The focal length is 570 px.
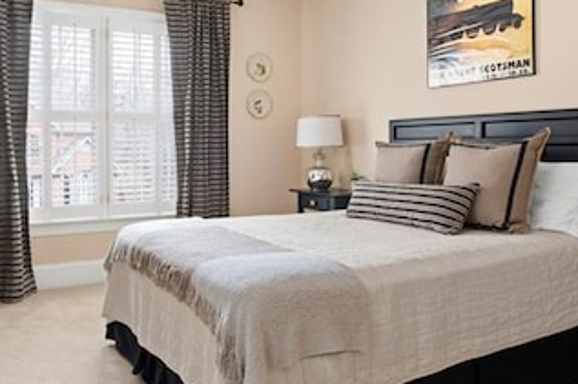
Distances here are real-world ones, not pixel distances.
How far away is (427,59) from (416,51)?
136mm

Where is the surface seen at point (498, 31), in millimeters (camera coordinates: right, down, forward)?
(1299, -1011, 3598)

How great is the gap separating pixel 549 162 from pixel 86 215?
11.0 feet

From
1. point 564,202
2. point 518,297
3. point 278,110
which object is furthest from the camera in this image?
point 278,110

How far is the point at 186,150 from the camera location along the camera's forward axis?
15.7 feet

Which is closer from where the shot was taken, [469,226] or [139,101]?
[469,226]

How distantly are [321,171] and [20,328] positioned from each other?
258cm

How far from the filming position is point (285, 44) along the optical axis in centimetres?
540

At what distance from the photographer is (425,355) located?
223 cm

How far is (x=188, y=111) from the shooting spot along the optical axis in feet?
15.7

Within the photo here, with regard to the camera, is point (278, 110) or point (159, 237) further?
point (278, 110)

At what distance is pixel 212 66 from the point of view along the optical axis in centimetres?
486

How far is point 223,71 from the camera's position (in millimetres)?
4913

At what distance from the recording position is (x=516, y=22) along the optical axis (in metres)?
3.49

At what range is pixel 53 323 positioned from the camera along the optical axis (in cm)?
356

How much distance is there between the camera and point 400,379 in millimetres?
2157

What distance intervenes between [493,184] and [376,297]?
3.89ft

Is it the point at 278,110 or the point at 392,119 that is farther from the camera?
the point at 278,110

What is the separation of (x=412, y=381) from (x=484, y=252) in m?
0.67

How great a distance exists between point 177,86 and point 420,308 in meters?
3.17

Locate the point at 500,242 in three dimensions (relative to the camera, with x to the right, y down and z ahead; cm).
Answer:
(94, 22, 267)

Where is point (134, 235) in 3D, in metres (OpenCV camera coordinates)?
(-0.80, 0.22, 2.86)

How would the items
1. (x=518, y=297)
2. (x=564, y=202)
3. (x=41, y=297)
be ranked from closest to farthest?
(x=518, y=297), (x=564, y=202), (x=41, y=297)
